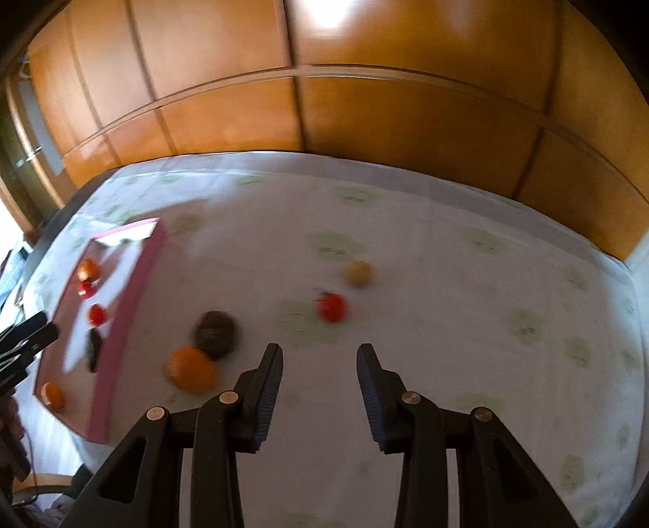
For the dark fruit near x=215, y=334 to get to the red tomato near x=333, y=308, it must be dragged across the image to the right.
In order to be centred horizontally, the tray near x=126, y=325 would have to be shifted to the right.
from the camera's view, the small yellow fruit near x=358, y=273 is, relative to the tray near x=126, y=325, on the right.
